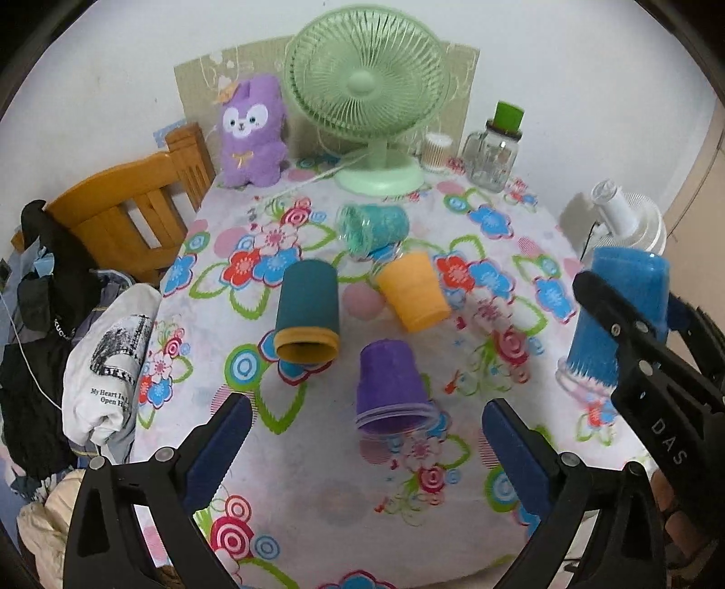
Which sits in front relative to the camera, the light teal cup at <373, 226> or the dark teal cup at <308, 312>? The dark teal cup.
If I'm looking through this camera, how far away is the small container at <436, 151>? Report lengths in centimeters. ~47.3 centimeters.
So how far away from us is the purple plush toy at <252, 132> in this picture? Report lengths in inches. ~15.1 inches.
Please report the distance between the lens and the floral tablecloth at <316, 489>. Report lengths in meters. ~0.230 meters.
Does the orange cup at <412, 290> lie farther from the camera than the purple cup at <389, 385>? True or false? True.
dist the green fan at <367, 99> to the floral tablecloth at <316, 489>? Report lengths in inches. ~17.5 inches.
